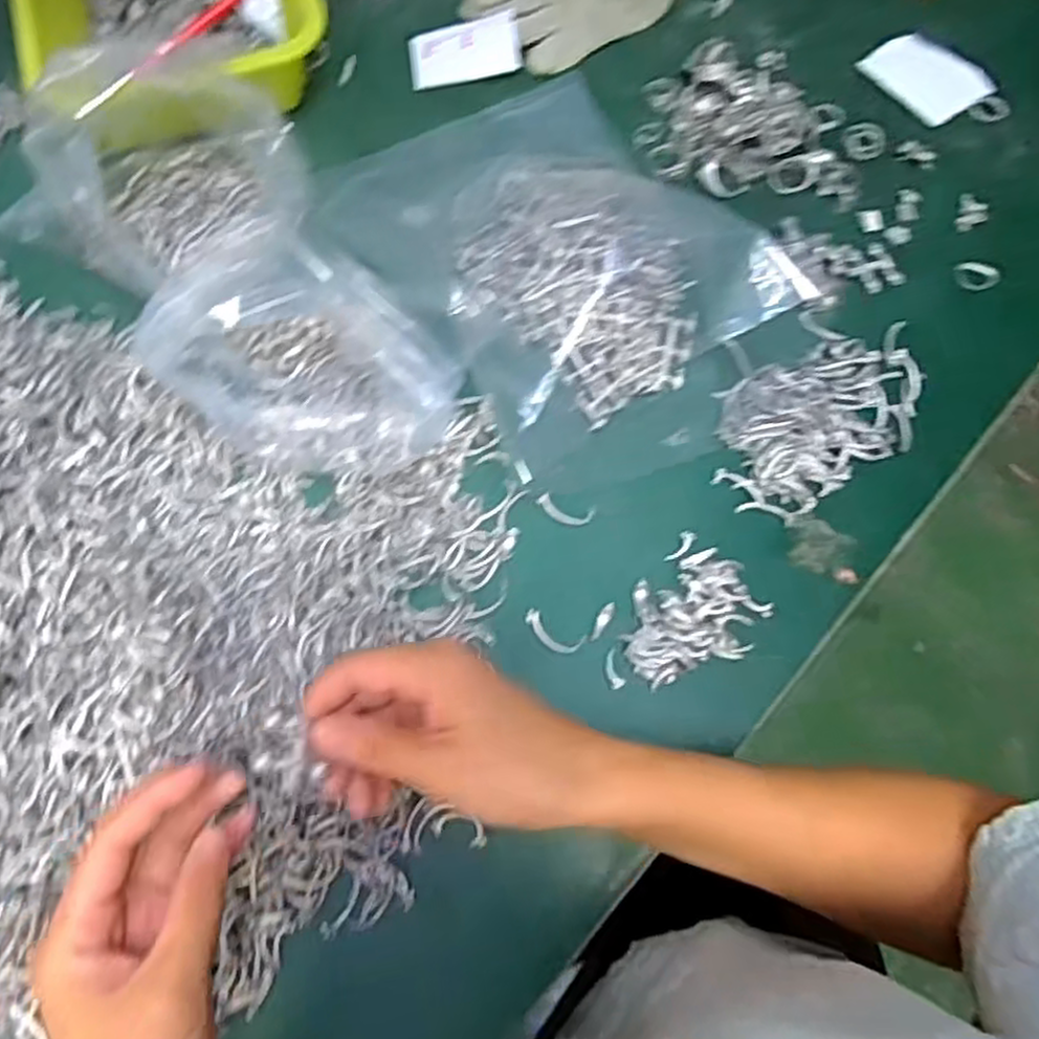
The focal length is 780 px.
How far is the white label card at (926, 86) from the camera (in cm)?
54.9
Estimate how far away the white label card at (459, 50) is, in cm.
57.2
